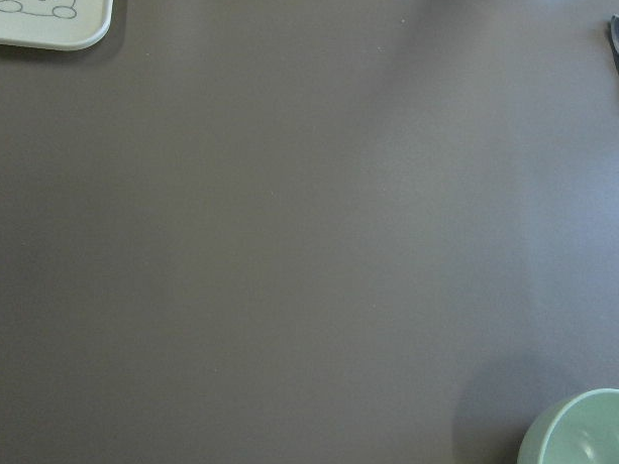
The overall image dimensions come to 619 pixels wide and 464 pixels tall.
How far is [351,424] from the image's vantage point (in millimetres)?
341

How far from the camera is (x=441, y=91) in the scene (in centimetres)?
44.6

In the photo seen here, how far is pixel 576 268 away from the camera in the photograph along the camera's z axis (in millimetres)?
422

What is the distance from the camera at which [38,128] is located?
0.354 meters

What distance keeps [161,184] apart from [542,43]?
1.366ft

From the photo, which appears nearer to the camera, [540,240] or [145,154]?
[145,154]

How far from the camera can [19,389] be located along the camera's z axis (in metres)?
0.303

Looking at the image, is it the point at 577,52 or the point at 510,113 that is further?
the point at 577,52

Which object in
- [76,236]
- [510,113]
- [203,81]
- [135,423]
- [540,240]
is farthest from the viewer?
[510,113]

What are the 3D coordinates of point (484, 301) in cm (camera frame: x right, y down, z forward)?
(14.6, 5.8, 39.3)

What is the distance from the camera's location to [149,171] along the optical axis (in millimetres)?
363

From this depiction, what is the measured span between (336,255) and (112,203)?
17.5 cm

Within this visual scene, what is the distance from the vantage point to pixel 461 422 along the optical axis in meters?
0.359

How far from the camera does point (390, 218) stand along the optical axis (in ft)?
1.299

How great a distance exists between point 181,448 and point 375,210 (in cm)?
23.0

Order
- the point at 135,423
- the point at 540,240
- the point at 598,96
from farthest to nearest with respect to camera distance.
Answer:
the point at 598,96, the point at 540,240, the point at 135,423

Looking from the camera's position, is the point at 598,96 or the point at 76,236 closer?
the point at 76,236

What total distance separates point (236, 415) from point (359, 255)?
0.497ft

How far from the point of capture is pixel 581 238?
1.419 ft

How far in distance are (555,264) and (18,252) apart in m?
0.432

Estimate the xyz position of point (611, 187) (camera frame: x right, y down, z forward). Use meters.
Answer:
(0.296, -0.044, 0.458)

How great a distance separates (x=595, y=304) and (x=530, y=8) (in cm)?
31.9

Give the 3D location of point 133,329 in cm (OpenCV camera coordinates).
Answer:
(-12.3, 6.8, 32.8)
